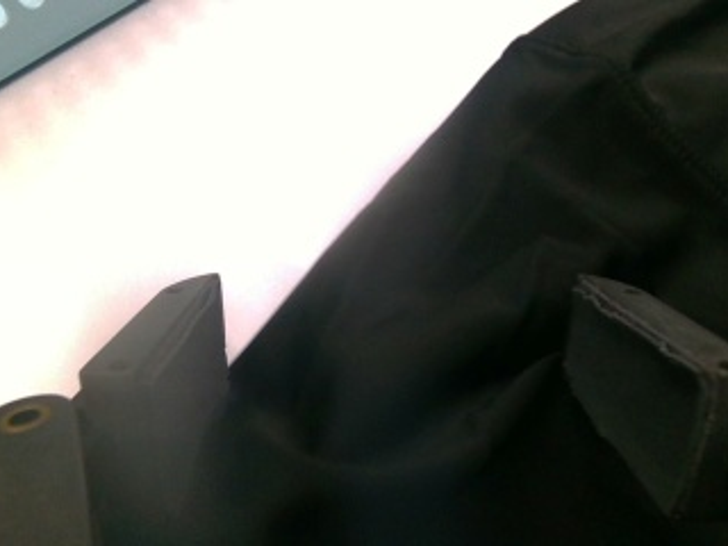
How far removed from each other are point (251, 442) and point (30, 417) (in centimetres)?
3.9

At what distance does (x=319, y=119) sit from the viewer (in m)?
0.158

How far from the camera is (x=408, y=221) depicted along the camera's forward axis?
111 millimetres

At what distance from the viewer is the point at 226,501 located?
8.5 cm

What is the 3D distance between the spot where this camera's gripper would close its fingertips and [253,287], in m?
0.038

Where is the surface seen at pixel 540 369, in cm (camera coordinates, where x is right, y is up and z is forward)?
(3.3, -1.8, 9.3)

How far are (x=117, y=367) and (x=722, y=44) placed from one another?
0.173m

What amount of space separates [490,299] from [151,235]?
0.325 ft

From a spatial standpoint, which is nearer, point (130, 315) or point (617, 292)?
point (617, 292)

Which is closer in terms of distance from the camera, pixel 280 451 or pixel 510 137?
pixel 280 451

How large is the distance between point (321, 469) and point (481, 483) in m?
0.028

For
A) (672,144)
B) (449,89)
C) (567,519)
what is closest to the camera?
(567,519)

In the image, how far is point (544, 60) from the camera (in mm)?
132

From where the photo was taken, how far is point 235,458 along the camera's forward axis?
8.9cm

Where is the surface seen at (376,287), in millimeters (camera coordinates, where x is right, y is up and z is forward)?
(3, -3, 102)

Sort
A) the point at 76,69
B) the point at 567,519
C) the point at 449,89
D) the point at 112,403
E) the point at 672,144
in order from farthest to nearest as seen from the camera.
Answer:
the point at 76,69 > the point at 449,89 > the point at 672,144 > the point at 567,519 > the point at 112,403

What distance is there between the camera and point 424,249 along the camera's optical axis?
0.106m

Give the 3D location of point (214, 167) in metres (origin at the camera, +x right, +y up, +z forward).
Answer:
(-0.047, 0.033, 0.153)

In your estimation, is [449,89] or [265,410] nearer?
[265,410]

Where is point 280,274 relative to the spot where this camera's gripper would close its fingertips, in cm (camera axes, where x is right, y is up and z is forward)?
(-2.7, 0.6, 1.7)

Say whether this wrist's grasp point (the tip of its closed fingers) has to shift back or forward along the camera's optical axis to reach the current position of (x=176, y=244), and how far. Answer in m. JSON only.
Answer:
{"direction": "forward", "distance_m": 0.027}

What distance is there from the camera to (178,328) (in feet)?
0.249

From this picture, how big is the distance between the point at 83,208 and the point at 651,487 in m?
0.160

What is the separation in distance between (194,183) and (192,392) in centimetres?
9.1

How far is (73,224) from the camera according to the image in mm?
148

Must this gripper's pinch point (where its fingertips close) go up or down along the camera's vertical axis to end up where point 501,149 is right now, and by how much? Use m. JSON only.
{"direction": "up", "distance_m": 0.035}

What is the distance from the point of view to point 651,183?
108 millimetres
